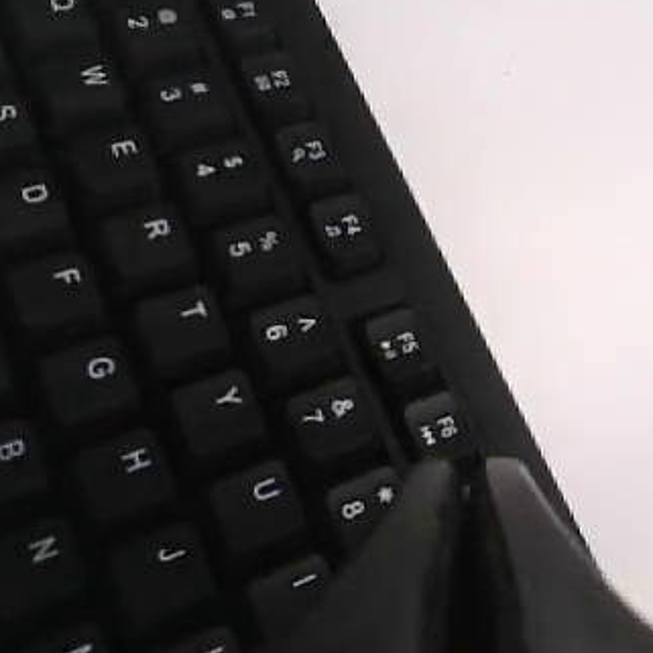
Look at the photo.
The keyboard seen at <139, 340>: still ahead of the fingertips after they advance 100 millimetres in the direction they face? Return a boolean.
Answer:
false
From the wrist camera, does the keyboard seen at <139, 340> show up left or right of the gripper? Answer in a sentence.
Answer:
To bring the tool in line with the keyboard seen at <139, 340>, nudge it left.
